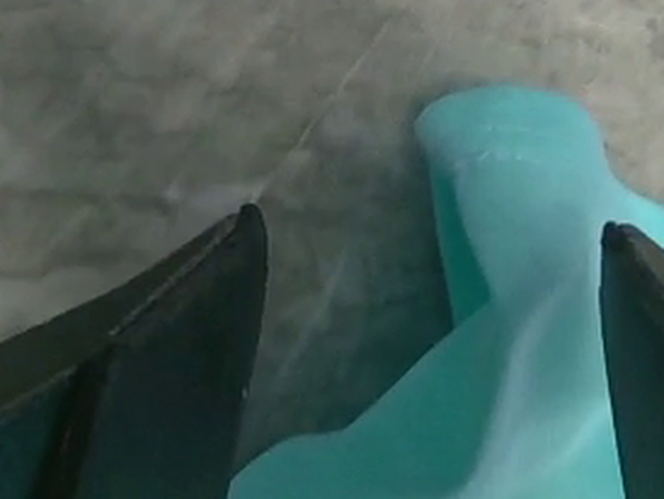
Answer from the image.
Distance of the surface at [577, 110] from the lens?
The z-distance from the camera to the surface at [577, 110] is 19.3 cm.
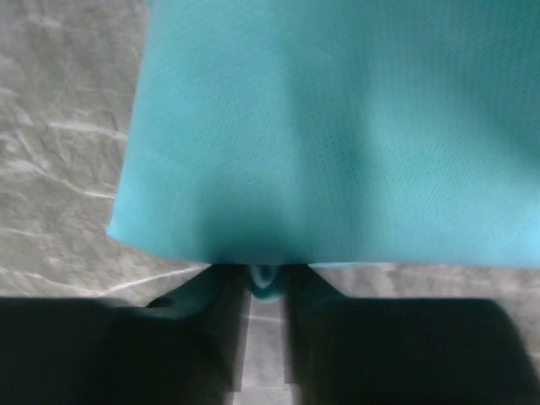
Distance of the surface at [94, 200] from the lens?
The z-distance from the camera to the surface at [94, 200] is 14.4 cm.
